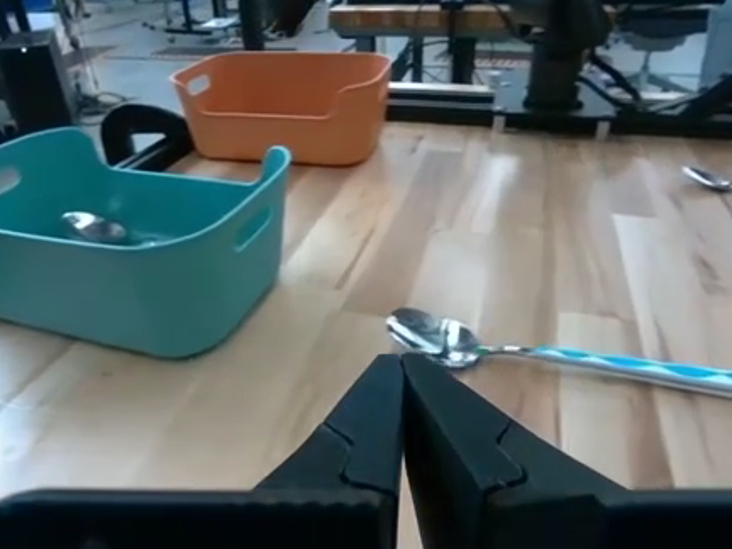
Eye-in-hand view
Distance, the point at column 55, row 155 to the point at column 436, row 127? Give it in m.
0.389
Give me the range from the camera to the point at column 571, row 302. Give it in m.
0.337
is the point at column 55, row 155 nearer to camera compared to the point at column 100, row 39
Yep.
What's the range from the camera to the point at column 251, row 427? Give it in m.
0.256
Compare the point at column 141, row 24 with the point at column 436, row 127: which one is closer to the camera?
point at column 436, row 127
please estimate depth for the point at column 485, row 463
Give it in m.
0.063
